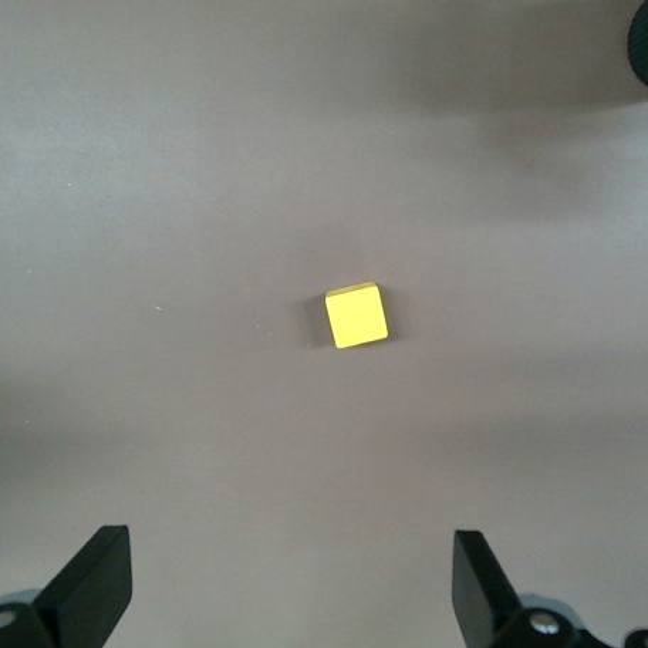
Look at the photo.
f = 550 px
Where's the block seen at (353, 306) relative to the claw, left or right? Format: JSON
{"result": "right"}

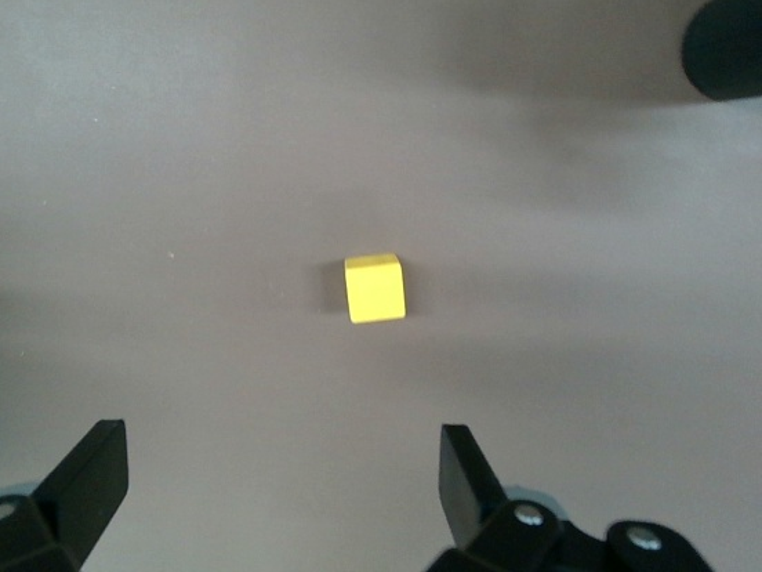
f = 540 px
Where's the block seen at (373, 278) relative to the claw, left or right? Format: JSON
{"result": "right"}

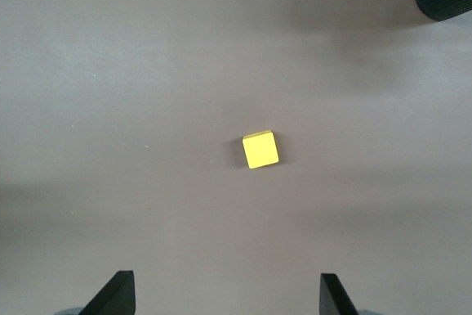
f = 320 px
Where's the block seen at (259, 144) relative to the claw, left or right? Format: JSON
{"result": "right"}

